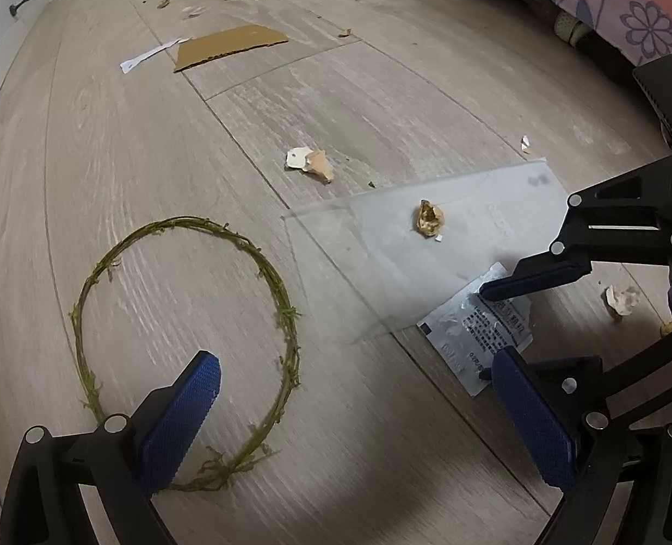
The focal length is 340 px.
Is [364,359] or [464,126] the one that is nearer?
[364,359]

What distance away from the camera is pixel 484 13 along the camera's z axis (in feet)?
1.102

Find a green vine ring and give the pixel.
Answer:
(184, 340)

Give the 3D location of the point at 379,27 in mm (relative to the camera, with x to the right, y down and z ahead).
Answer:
(43, -263, 290)

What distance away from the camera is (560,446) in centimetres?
5.9

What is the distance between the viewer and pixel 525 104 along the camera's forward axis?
0.798 ft

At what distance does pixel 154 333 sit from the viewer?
0.531ft

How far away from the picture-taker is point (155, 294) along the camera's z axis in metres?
0.171

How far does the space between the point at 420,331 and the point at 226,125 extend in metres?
0.195

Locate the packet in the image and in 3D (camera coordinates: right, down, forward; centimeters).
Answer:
(473,334), at (7.0, 3.2, 16.0)

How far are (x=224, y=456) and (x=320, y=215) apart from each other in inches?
5.49

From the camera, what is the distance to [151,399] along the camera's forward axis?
0.080 m

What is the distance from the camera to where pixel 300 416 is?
147 millimetres

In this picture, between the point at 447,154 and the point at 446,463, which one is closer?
the point at 446,463

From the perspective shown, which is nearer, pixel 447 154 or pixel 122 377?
pixel 122 377

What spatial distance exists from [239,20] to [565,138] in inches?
14.73

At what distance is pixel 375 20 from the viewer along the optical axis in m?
0.299

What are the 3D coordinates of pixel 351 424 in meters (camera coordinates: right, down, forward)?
(0.006, 0.071, 0.146)

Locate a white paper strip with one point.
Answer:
(136, 61)

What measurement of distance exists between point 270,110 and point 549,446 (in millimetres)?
255
